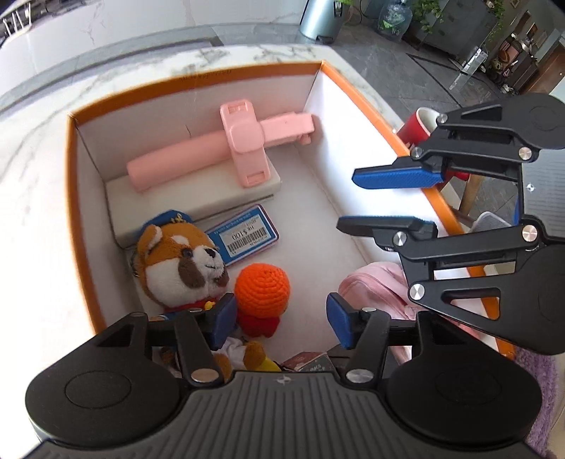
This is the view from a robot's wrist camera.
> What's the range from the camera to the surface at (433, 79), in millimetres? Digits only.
1538
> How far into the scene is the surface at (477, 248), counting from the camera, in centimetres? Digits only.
8.6
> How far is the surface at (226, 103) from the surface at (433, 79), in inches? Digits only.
83.4
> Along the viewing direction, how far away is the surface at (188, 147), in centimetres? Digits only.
20.2
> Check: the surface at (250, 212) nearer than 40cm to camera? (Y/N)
Y
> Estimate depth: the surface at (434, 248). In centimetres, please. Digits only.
10.1
